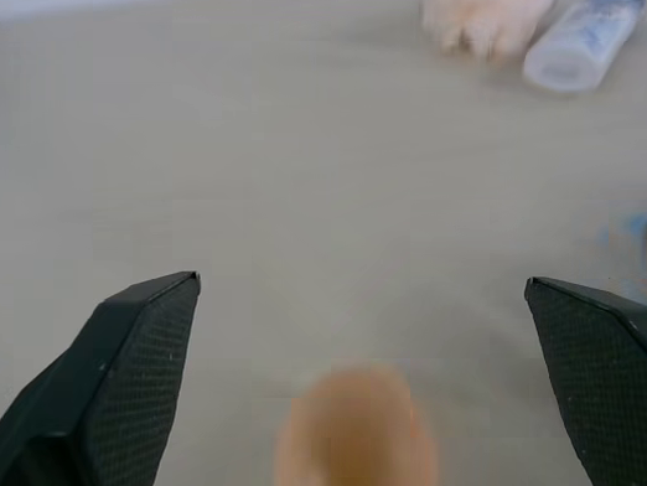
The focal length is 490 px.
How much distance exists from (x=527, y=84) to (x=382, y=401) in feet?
0.857

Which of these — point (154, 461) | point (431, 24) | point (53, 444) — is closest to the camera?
point (53, 444)

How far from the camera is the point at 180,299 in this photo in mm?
92

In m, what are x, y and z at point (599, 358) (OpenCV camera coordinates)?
(0.044, 0.018, 0.076)

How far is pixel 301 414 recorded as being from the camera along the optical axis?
0.415 ft

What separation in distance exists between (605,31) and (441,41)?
10.2 centimetres

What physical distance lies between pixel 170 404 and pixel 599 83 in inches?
12.86

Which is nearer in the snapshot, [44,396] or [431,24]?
[44,396]

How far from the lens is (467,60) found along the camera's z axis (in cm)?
34.2

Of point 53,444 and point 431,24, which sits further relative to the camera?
point 431,24

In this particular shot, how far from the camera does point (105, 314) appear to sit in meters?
0.073

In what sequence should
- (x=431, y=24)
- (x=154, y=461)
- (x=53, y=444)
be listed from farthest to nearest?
(x=431, y=24) → (x=154, y=461) → (x=53, y=444)

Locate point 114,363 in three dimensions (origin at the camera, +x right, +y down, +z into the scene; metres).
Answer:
(-0.027, 0.016, 0.063)

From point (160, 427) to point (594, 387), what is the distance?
7.0 cm

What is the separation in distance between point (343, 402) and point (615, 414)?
0.229 ft

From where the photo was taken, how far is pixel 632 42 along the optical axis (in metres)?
0.338

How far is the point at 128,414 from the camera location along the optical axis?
0.067 metres

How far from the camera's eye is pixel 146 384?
7.3 centimetres

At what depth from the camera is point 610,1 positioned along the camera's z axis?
314mm

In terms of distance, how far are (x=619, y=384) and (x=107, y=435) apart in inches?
2.82

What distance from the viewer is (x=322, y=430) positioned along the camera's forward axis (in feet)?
0.400

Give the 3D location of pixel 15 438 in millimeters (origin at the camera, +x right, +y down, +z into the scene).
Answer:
(-36, 23, 56)

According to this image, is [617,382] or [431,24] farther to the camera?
[431,24]
